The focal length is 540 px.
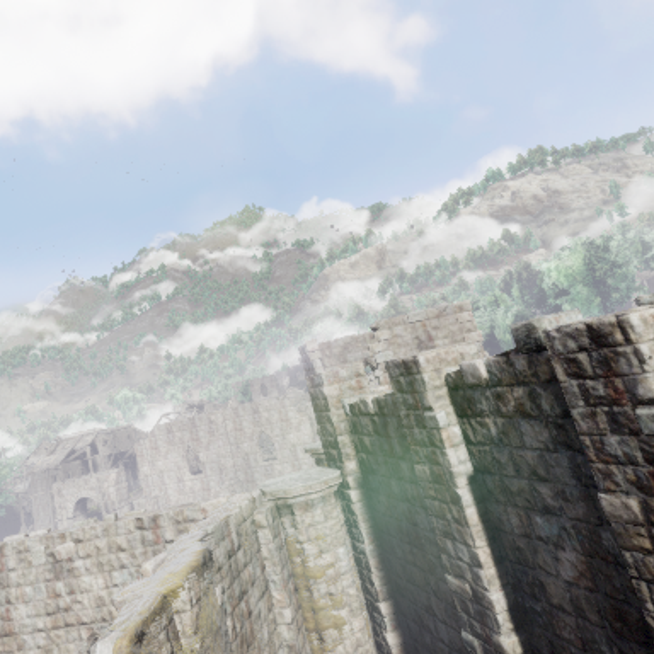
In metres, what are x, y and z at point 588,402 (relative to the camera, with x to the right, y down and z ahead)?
(3.07, 0.88, 7.17)

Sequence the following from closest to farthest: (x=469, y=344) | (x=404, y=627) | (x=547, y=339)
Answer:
(x=547, y=339) < (x=469, y=344) < (x=404, y=627)

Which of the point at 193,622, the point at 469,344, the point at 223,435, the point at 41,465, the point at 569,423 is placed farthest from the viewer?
the point at 41,465

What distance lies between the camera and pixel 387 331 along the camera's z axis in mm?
21839

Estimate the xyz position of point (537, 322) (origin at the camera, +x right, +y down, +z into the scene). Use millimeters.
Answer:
(2839, -88, 8055)

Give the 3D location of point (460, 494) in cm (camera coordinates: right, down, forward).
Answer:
(219, 284, 1005)

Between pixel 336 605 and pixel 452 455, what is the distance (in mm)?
6303

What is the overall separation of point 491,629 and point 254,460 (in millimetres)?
45979

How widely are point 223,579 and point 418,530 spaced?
14.0 feet

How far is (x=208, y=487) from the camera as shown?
182 ft

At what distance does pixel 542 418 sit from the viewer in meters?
8.47

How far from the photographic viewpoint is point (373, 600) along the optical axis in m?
14.5

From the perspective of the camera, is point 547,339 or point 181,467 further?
point 181,467

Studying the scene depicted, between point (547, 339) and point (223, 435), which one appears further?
point (223, 435)

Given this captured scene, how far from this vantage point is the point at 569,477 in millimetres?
8278

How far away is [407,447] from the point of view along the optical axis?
1217 centimetres

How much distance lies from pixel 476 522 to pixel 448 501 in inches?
22.1

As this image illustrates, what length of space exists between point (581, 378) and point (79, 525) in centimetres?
1384

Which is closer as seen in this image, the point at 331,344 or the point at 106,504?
the point at 331,344

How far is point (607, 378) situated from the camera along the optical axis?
6.86 metres

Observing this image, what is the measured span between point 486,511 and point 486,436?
141 cm

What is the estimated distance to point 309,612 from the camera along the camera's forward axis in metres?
14.2

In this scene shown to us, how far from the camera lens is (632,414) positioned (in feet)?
21.9
